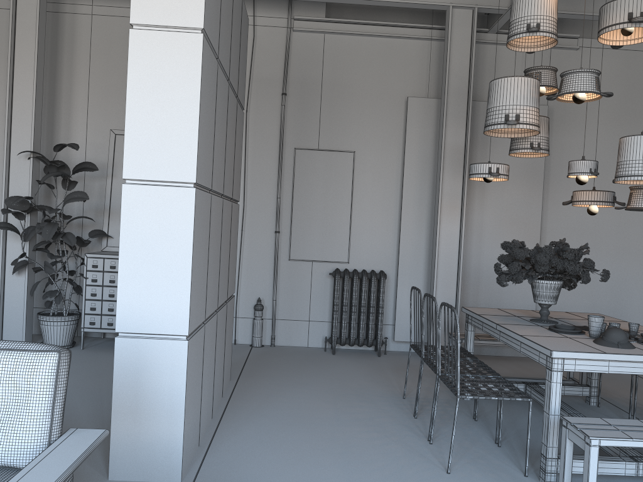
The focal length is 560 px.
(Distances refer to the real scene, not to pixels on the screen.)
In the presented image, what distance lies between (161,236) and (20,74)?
406 centimetres

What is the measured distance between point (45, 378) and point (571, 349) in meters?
2.72

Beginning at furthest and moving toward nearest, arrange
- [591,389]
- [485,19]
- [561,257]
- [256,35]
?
[485,19]
[256,35]
[591,389]
[561,257]

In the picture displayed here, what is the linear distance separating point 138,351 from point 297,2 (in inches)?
196

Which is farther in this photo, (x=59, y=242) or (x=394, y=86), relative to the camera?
(x=394, y=86)

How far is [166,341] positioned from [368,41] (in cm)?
483

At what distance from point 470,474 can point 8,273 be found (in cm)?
503

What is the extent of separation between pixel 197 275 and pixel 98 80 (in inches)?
172

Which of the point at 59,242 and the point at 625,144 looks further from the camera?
the point at 59,242

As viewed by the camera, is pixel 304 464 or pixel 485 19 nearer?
pixel 304 464

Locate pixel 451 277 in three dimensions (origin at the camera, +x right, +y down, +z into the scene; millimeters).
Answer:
(1416, 399, 6054)

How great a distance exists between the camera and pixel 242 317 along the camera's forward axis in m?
6.61

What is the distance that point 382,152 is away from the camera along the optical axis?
21.7 ft

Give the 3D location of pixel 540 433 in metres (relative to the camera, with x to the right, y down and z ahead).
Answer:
(1.60, 1.41, 4.07)

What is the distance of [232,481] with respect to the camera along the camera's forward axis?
3.05 meters

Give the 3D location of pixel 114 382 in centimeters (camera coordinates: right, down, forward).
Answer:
(-111, 76, 298)

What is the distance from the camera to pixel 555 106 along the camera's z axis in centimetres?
668

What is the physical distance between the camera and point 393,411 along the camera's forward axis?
4.41 meters

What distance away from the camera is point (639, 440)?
2689 millimetres

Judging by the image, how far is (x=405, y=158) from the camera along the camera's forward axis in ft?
21.2

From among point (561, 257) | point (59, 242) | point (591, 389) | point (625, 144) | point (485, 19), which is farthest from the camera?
point (485, 19)

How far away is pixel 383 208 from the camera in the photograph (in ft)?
21.8

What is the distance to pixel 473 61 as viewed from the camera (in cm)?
595
